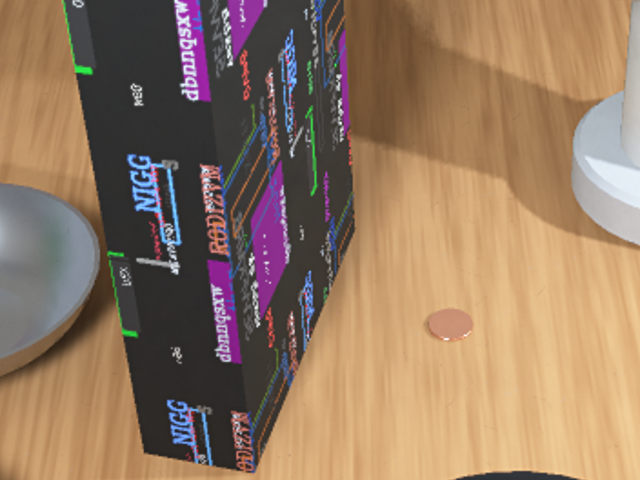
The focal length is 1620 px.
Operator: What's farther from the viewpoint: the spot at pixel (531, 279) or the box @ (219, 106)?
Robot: The spot at pixel (531, 279)
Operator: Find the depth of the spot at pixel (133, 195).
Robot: 728 mm
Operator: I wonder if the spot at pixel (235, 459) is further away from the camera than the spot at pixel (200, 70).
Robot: Yes
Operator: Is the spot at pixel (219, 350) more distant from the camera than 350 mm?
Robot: Yes
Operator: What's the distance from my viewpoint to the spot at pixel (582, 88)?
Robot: 1074 mm
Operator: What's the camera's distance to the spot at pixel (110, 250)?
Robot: 755 mm
